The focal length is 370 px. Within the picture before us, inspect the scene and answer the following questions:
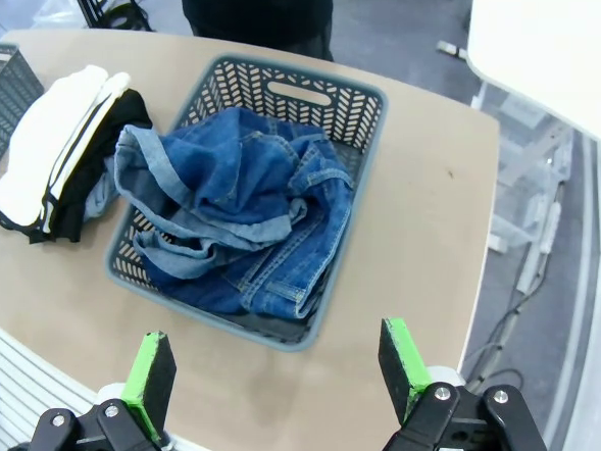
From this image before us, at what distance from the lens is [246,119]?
17.96 inches

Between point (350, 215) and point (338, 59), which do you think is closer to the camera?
point (350, 215)

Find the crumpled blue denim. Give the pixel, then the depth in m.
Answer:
(242,220), 0.402 m

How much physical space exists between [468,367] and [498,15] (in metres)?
1.178

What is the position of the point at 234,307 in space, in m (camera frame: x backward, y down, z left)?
(-0.409, 0.093, 0.075)

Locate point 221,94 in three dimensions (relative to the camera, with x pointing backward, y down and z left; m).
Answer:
(-0.471, -0.176, 0.104)

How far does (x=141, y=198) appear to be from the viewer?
36.0 cm

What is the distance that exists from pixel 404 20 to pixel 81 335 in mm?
2112

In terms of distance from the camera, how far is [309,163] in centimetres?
38.5

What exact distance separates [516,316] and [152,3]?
2.586 meters

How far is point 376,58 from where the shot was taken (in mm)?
1718

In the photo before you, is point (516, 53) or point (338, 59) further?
point (338, 59)

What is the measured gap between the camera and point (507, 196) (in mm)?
1455

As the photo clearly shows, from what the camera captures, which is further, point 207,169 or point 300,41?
point 300,41

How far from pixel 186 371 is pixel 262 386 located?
9.7 centimetres

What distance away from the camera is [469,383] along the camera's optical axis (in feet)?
3.972

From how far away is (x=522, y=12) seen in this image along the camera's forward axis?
67.6cm

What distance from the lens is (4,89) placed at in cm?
47.6
